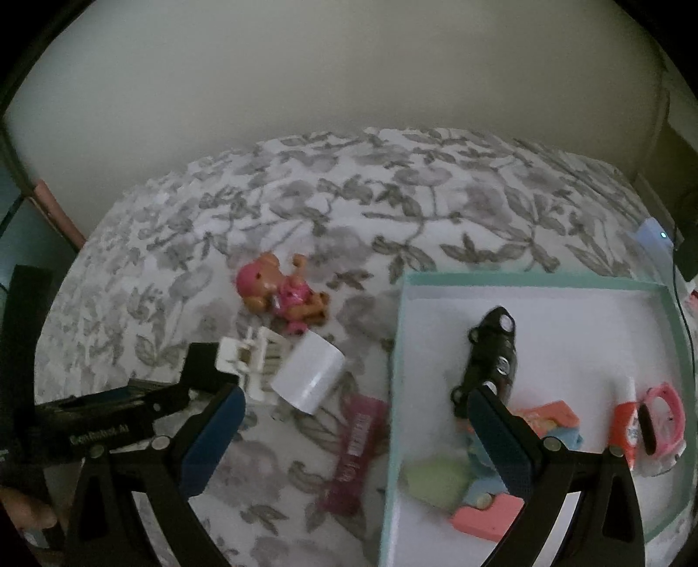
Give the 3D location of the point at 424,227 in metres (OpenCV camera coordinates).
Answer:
(0.063, -0.072, 0.227)

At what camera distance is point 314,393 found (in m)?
0.148

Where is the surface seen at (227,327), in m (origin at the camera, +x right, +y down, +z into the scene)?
(-0.110, 0.018, 0.218)

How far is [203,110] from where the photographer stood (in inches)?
14.96

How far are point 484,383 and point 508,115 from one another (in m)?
0.452

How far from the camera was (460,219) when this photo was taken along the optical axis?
0.231 metres

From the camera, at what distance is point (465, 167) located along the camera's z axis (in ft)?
0.909

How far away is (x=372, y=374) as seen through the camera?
0.585 ft

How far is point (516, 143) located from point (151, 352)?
0.559m

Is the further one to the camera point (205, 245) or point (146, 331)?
point (205, 245)

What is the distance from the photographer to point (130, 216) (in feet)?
1.371

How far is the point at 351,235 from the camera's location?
0.769 ft

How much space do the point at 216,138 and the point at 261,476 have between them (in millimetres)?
601

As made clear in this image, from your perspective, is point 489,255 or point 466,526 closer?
point 466,526

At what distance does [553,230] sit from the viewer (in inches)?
8.35

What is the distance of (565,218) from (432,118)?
0.284 metres

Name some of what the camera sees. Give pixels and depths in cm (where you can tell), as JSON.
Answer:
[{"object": "pink watch", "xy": [662, 419]}, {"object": "teal box", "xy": [394, 349]}, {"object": "white charger cube", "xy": [310, 377], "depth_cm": 14.5}, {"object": "glue tube", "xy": [626, 419]}, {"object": "black toy car", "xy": [490, 357], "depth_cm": 13.7}, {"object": "maroon bar", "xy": [355, 449], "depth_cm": 14.6}]
